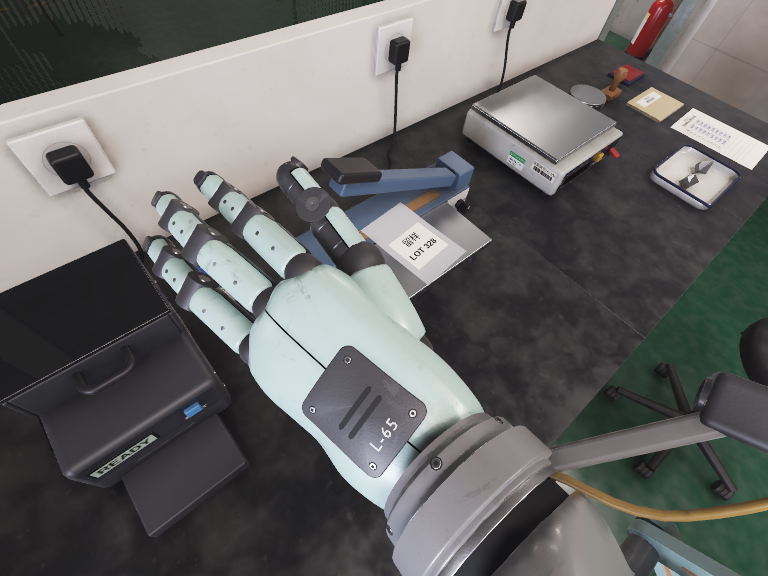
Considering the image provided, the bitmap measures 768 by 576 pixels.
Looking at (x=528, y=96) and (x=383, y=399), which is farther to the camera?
(x=528, y=96)

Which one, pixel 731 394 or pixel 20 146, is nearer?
pixel 731 394

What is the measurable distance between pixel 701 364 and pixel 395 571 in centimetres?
169.7

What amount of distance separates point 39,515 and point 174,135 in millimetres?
514

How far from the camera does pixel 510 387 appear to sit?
592 millimetres

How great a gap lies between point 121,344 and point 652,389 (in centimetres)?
173.2

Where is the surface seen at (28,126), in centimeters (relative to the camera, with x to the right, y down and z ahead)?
(-41.6, -18.9, 45.9)

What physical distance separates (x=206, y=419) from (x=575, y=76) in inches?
50.06

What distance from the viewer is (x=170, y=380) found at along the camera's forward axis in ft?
1.497

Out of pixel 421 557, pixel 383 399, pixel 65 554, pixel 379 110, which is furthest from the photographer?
pixel 379 110

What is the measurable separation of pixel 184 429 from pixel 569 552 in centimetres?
49.7

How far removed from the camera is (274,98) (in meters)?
0.646

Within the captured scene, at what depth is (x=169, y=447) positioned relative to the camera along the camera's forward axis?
481mm

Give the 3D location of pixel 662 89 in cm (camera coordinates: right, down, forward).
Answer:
(80.5, -57.4, 113.3)

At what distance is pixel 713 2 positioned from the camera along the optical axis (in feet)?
7.204

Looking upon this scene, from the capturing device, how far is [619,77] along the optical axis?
3.365 ft

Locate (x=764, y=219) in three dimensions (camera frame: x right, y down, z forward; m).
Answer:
(2.046, -0.368, 2.108)

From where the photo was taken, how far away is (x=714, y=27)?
2.244 meters

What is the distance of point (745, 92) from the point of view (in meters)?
2.283

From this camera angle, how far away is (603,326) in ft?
2.186

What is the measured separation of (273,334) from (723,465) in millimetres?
1709

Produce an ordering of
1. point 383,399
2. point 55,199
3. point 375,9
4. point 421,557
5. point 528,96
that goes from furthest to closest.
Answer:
point 528,96, point 375,9, point 55,199, point 383,399, point 421,557

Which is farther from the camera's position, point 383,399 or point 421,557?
point 383,399
